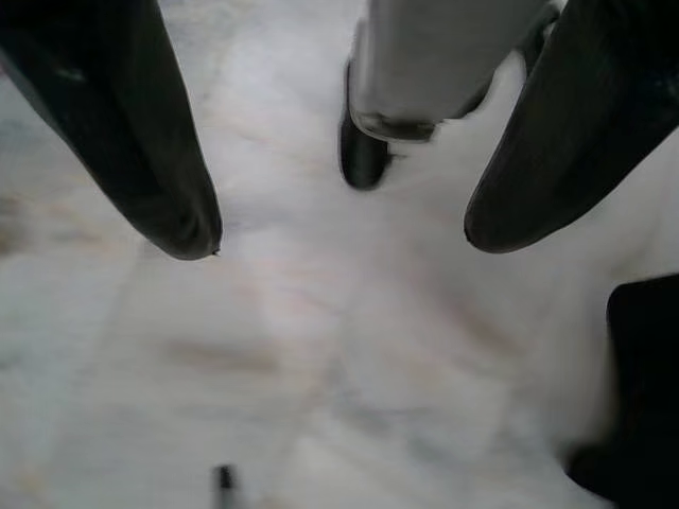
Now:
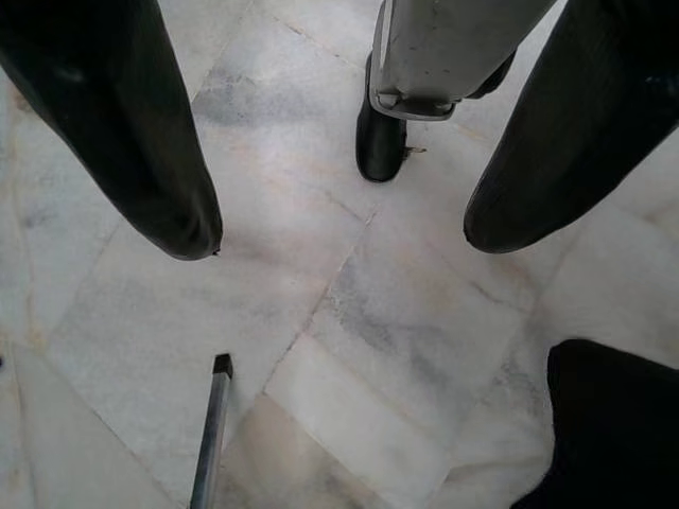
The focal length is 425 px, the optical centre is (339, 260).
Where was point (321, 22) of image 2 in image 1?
[271, 127]
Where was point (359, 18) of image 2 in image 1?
[307, 118]
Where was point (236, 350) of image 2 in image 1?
[236, 459]
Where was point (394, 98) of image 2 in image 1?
moved
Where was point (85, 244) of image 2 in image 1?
[67, 378]
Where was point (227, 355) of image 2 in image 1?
[228, 466]
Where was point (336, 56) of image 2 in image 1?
[290, 157]
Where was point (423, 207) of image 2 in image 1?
[398, 293]
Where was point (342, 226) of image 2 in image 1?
[321, 324]
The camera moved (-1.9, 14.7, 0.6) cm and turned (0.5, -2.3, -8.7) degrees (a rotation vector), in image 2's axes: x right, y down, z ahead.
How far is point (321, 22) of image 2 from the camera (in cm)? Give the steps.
Same point in image 1: (271, 127)
Lens distortion: small
With the camera's turn undone = (271, 127) rotated by (-0.5, 2.3, 8.7) degrees = (309, 124)
Disparity in y = 124 - 22 = 102 px
Pixels from centre = 124 - 260 = -136 px
Depth = (focal length × move down - pixels from centre × move ahead) / disparity = (425 × 14.7 - (-136) × 0.6) / 102 = (6247.5 - (-81.6)) / 102 = 6329.1 / 102 = 62.1 cm
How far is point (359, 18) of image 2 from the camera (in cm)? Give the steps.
Same point in image 1: (307, 118)
Lens distortion: small
With the camera's turn undone = (307, 118) rotated by (-0.5, 2.3, 8.7) degrees = (346, 120)
Disparity in y = 120 - 18 = 102 px
Pixels from centre = 120 - 260 = -140 px
Depth = (focal length × move down - pixels from centre × move ahead) / disparity = (425 × 14.7 - (-140) × 0.6) / 102 = (6247.5 - (-84)) / 102 = 6331.5 / 102 = 62.1 cm
